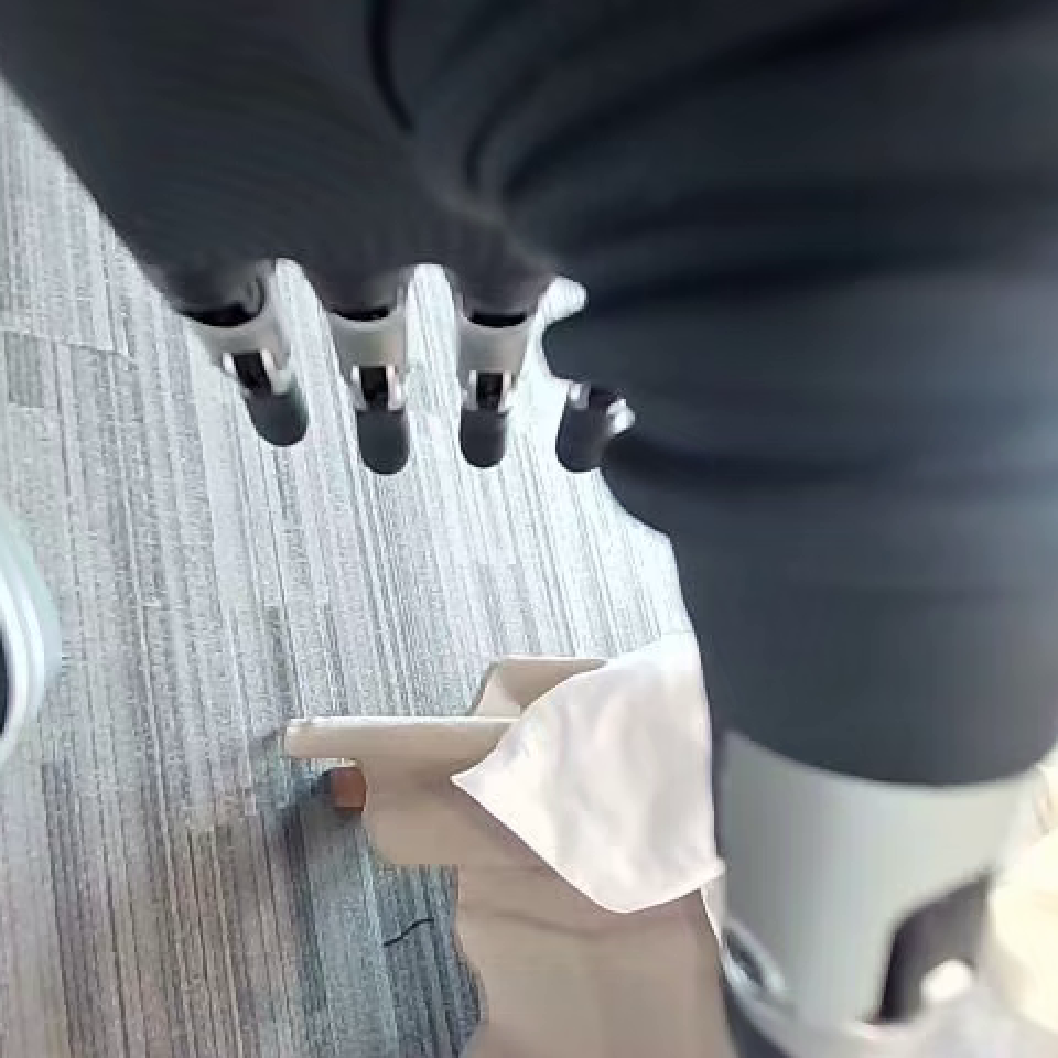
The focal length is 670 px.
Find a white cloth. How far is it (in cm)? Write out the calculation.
Pixel: (600, 776)
Edge pixels: (562, 683), (649, 904)
Size in pixels = sqrt((649 - 562)^2 + (904 - 683)^2) = 238 px
Real size: about 13.6 cm
Distance = focal length * real size / size in pixels = 670 * 13.6 / 238 = 38.3 cm
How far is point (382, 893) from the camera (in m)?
0.708
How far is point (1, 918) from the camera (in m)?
0.503
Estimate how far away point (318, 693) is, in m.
0.724
